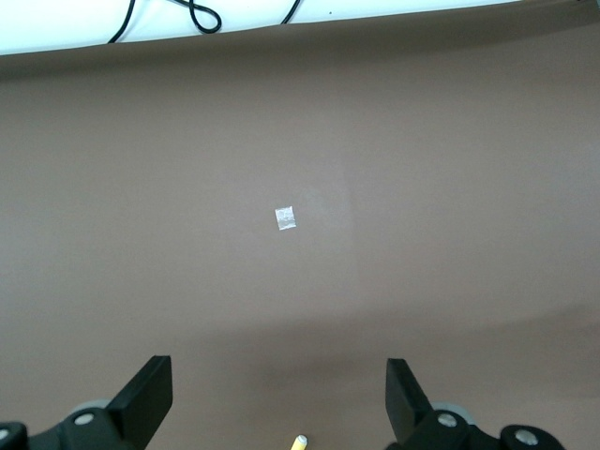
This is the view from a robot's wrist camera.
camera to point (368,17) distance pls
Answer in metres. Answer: about 0.529m
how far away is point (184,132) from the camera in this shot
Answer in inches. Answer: about 20.3in
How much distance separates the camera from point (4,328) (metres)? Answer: about 0.493m
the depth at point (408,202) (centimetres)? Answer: about 50.9cm
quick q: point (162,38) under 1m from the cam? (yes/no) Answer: yes
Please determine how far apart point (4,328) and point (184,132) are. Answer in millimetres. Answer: about 364mm
